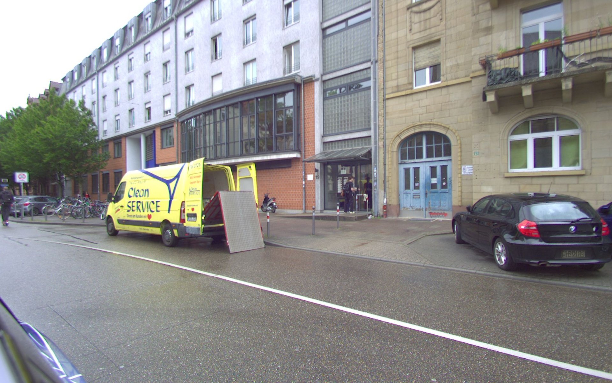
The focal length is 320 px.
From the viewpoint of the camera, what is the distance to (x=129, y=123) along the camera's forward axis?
32.7 meters

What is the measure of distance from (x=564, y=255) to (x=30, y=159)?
4414 cm

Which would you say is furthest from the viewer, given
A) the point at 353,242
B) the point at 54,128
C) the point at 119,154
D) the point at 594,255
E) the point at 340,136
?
the point at 119,154

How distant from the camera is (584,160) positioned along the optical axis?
10.1m

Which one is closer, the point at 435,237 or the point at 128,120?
the point at 435,237

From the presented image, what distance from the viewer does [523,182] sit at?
35.8 feet

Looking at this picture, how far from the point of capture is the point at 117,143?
34.7 m

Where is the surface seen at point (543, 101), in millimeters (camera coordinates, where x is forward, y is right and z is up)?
(10589, 8058, 2860)

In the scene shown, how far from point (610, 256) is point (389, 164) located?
960 centimetres

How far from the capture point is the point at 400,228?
1145 cm

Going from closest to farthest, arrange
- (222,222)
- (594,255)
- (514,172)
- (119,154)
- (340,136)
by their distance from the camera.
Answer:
(594,255) < (222,222) < (514,172) < (340,136) < (119,154)

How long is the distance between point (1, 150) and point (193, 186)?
4566 centimetres

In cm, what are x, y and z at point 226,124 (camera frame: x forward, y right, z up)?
(2063, -484, 413)

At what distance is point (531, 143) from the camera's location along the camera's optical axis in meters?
11.0

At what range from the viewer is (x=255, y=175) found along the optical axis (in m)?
9.90

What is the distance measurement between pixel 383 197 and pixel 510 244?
864 cm

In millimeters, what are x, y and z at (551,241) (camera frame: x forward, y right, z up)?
(5409, 4255, -838)

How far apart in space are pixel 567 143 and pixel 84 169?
130ft

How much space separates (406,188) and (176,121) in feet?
65.8

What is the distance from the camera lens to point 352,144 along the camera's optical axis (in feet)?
53.1

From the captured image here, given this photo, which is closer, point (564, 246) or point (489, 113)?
point (564, 246)

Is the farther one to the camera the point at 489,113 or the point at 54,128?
the point at 54,128

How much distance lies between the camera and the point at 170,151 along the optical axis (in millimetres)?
27241
